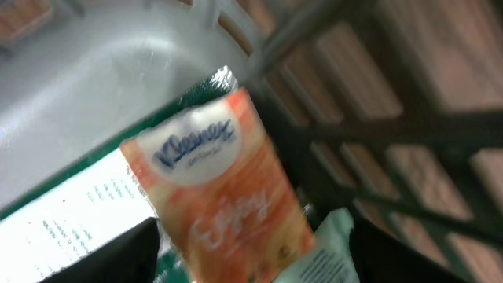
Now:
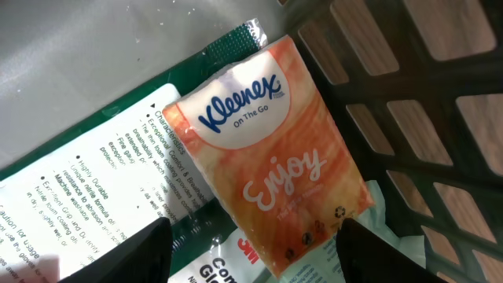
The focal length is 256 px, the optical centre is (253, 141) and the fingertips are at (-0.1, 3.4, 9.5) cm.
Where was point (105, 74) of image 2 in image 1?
[90, 122]
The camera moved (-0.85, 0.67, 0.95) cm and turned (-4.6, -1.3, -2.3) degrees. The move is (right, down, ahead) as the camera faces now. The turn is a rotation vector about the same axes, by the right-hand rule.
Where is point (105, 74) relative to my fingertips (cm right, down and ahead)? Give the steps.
In image 1: (90, 122)
Lens distortion: small
With the camera's turn undone = (90, 122) rotated by (4.6, 1.3, 2.3) degrees = (98, 95)
Parallax in y = 95 - 74 = 21 px
Pixels from centre = 95 - 141 = -46 px
Depth = (focal length · move down - pixels from centre · move ahead) / parallax = (256 · 0.67 - (-46) · 0.95) / 21 = (171.52 - (-43.7)) / 21 = 215.22 / 21 = 10.2 cm
Right of the camera = (x - centre x) · depth / focal length = (105 - 253) · 10.2 / 256 = -5.9 cm
Down from the camera = (y - centre y) · depth / focal length = (74 - 141) · 10.2 / 256 = -2.7 cm
From the fingertips = (right, down, depth) - fingertips = (-5.9, -2.7, 10.2) - (-0.1, 3.4, 9.5) = (-5.8, -6.1, 0.7) cm
Between the fingers? no
